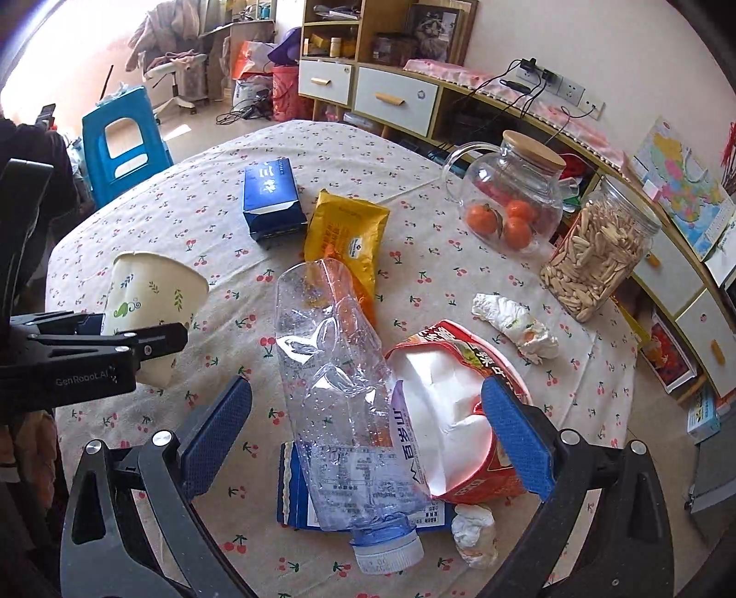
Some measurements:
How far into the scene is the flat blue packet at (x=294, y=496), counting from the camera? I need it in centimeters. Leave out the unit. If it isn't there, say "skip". 13.1
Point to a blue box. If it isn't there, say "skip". (x=272, y=202)
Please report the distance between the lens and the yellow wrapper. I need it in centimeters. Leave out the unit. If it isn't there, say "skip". 26.8
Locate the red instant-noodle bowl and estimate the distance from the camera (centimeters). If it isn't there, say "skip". (x=460, y=405), 12.7 cm
